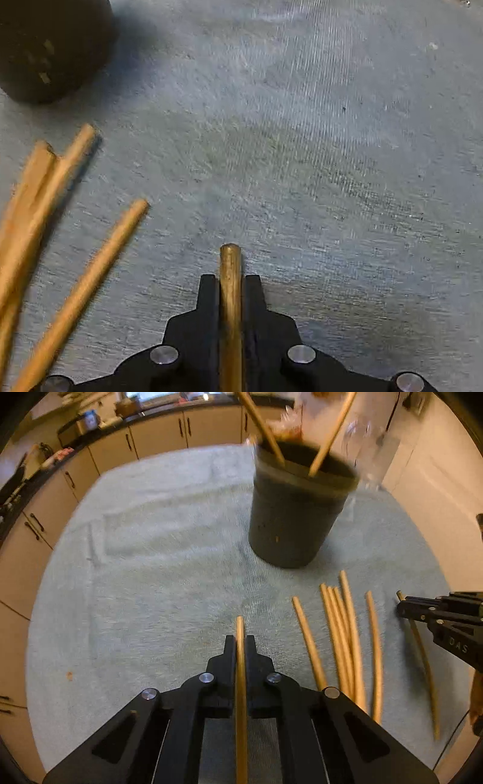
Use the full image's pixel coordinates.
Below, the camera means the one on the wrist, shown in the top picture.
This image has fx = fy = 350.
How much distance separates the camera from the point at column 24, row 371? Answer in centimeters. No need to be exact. about 11 cm
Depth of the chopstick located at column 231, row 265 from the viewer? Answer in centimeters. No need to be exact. about 13 cm
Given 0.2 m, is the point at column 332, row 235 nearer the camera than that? yes
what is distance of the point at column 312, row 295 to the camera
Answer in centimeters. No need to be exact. about 13 cm
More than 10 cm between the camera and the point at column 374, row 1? yes
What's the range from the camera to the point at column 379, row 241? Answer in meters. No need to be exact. about 0.13 m
